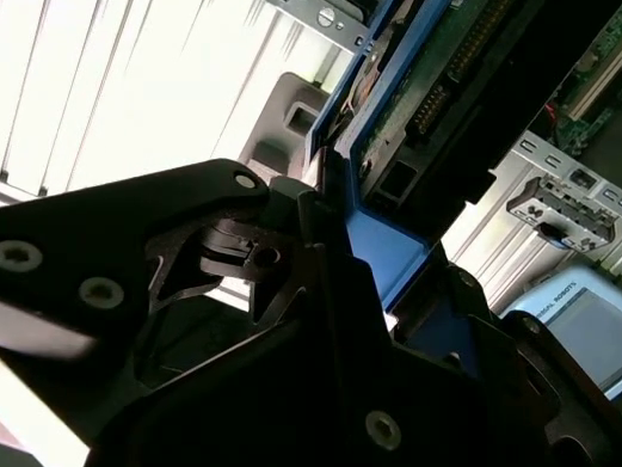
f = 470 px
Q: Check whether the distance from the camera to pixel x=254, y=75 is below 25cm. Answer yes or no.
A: no
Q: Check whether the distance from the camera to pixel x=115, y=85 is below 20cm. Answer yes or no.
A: no
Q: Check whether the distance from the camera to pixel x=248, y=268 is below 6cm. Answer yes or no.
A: no
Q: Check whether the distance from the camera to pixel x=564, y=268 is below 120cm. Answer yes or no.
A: yes
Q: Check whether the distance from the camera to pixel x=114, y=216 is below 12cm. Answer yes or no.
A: yes
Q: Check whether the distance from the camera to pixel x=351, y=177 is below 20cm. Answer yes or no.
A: yes
